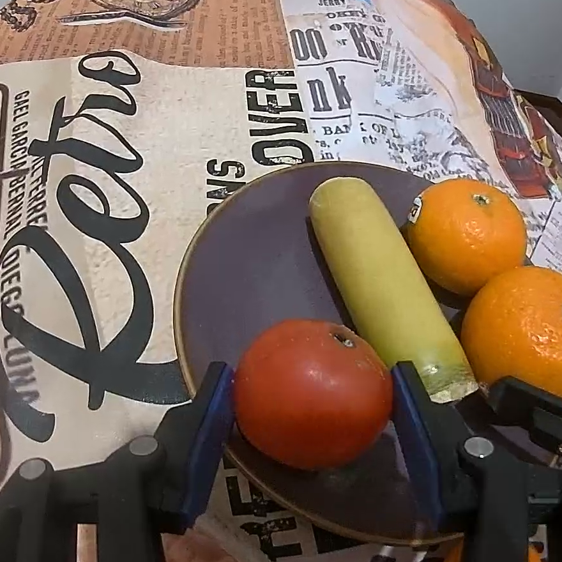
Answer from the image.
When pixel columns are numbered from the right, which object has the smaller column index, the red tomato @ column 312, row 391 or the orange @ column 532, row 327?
the orange
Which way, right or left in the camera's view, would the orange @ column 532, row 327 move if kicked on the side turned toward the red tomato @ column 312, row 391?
right
